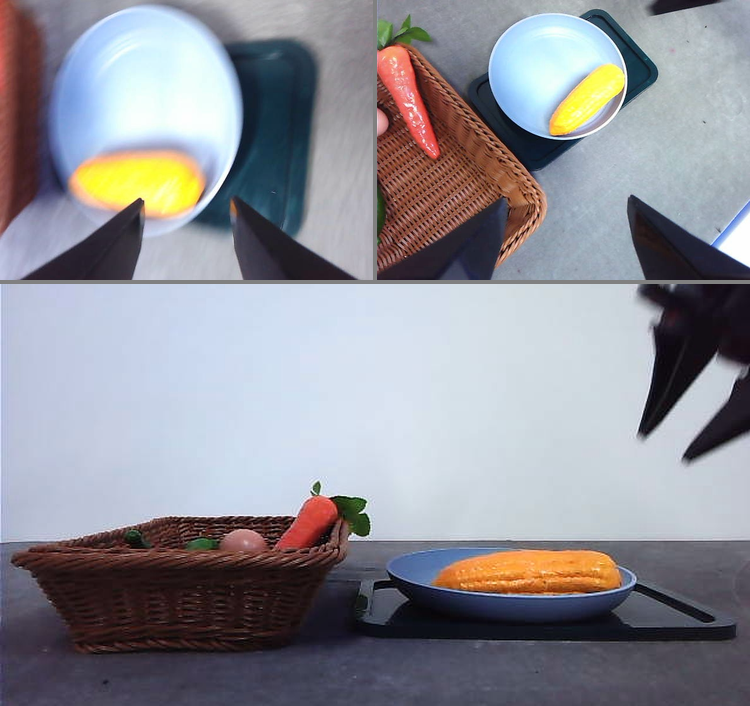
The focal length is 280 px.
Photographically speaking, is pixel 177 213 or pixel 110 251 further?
pixel 177 213

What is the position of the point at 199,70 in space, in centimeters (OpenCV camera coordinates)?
(1.1, -5.9, 24.3)

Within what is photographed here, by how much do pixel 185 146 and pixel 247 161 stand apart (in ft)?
0.187

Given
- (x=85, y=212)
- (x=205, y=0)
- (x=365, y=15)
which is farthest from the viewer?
(x=85, y=212)

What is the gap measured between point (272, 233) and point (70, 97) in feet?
0.880

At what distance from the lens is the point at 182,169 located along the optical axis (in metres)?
0.218

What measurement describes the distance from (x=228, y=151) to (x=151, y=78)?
10.8 cm

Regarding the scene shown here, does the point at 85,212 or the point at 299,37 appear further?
the point at 85,212

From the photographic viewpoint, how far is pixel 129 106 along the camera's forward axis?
28.6 centimetres

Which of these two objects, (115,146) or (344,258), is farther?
(115,146)

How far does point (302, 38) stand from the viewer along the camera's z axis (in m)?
0.217

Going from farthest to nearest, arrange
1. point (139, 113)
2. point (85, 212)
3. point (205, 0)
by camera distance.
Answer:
point (85, 212), point (139, 113), point (205, 0)

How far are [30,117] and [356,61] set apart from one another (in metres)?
0.335

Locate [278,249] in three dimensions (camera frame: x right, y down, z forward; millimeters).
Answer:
(25, 30, 79)

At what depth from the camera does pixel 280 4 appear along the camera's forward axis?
8.84 inches

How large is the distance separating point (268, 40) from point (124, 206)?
0.591ft

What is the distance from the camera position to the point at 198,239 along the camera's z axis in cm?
25.6

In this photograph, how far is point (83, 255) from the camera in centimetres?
7.7

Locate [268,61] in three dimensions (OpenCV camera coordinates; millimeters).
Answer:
(65, -62, 225)

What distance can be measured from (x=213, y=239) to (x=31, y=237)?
0.802ft

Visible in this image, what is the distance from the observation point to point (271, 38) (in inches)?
8.96

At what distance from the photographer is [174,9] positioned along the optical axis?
0.268 m

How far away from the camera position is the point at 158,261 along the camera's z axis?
0.900ft
